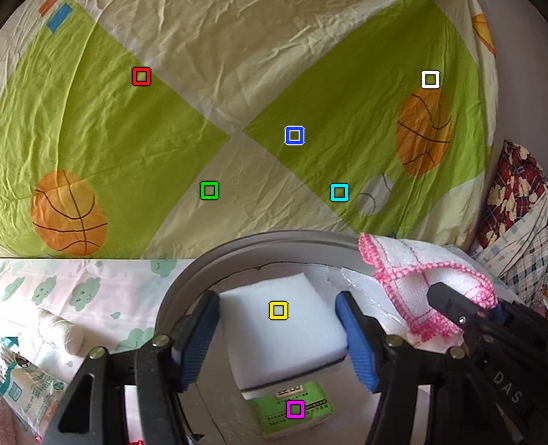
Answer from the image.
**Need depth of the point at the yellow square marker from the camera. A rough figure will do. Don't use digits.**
Eleven centimetres.

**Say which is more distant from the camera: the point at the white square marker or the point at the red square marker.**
The point at the white square marker.

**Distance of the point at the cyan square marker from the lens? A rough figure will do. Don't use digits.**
Thirty-three centimetres.

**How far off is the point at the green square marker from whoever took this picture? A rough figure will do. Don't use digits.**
Twenty-nine centimetres.

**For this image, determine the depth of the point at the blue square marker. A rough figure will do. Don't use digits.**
Twenty-eight centimetres.

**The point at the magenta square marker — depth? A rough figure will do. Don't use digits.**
Eleven centimetres.

